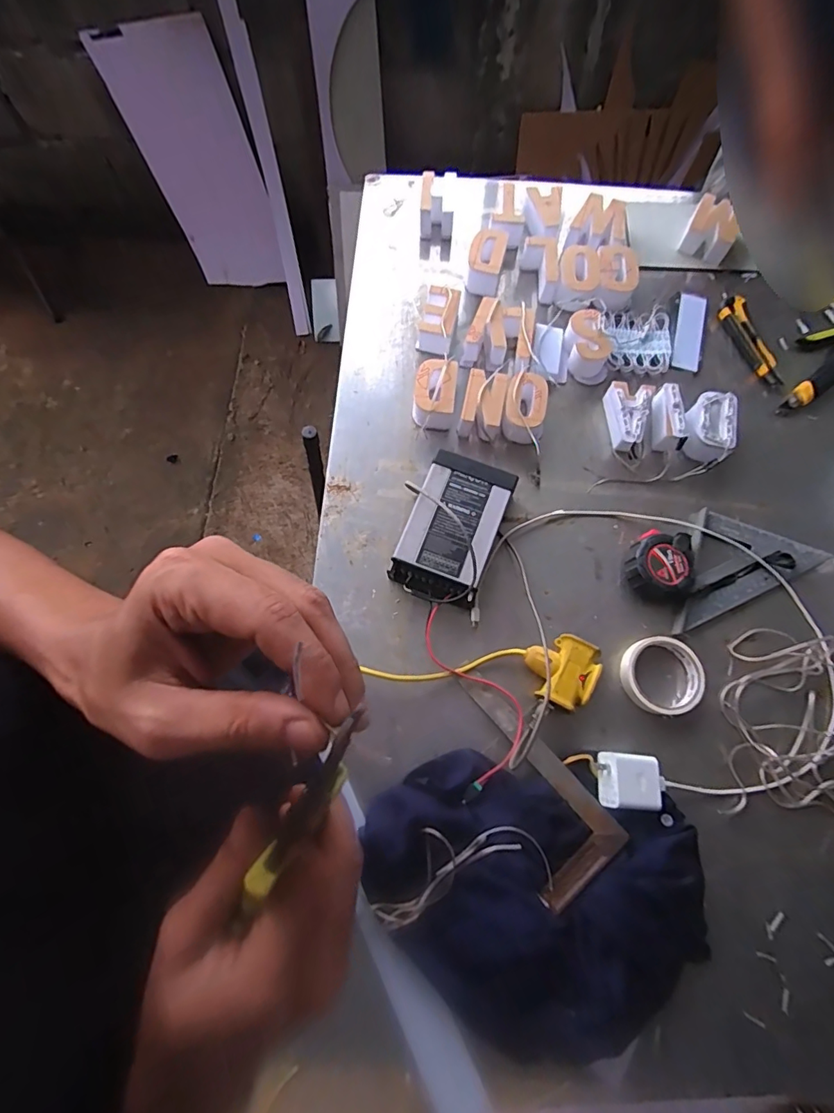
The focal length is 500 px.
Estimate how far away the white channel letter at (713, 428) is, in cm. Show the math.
Edges: (708, 391), (708, 464)
Real size ≈ 10.0 cm
Apparent size = 464 - 391 = 73 px
Depth = focal length * real size / apparent size = 500 * 10.0 / 73 = 68.5 cm
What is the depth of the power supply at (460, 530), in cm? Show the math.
Edges: (474, 460), (425, 600)
Real size ≈ 19.0 cm
Apparent size = sqrt((474 - 425)^2 + (600 - 460)^2) = 148 px
Depth = focal length * real size / apparent size = 500 * 19.0 / 148 = 64.2 cm
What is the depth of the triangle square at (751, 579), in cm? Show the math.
Edges: (673, 634), (830, 554)
Real size ≈ 23.1 cm
Apparent size = sqrt((830 - 673)^2 + (634 - 554)^2) = 176 px
Depth = focal length * real size / apparent size = 500 * 23.1 / 176 = 65.6 cm
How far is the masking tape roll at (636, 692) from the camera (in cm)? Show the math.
Edges: (618, 676), (705, 676)
Real size ≈ 10.5 cm
Apparent size = 705 - 618 = 87 px
Depth = focal length * real size / apparent size = 500 * 10.5 / 87 = 60.3 cm
